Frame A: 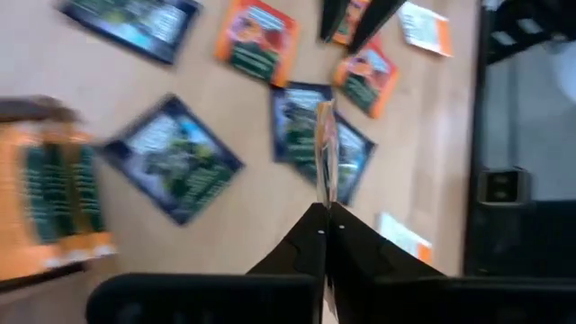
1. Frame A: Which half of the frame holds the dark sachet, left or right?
left
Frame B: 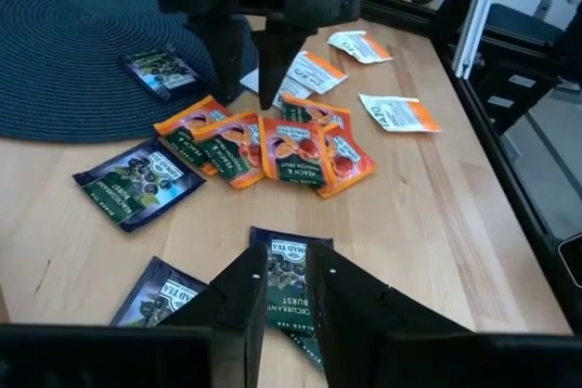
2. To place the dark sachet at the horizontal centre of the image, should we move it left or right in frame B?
right
